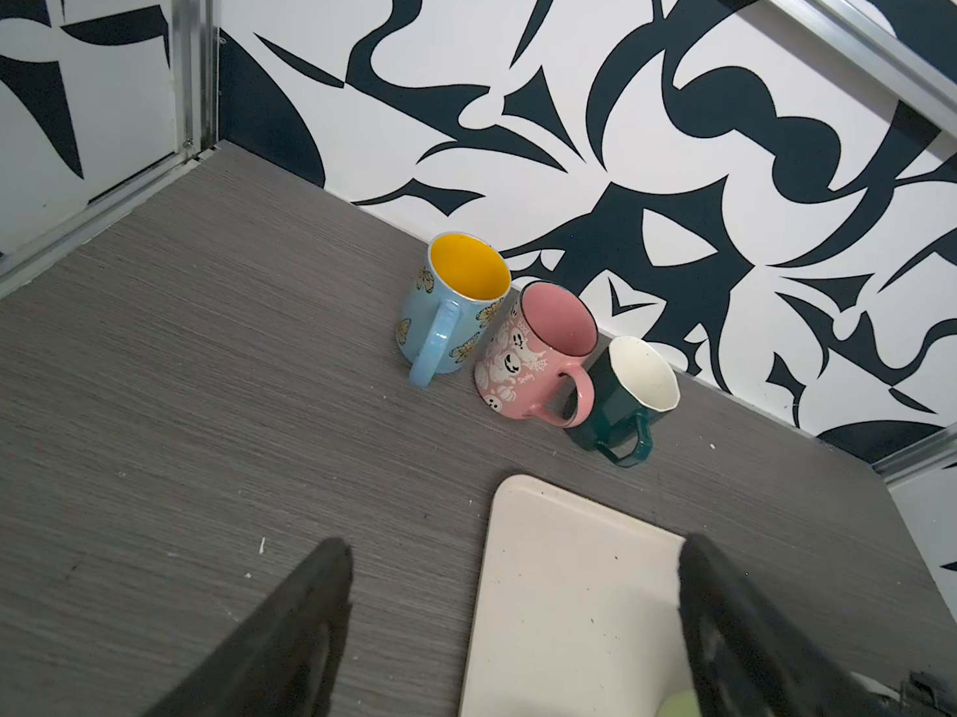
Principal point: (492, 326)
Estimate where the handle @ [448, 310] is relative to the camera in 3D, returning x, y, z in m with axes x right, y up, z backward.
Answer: (-0.052, 0.003, -0.374)
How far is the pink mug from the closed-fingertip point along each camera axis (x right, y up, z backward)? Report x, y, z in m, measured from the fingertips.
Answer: (0.054, 0.033, -0.358)
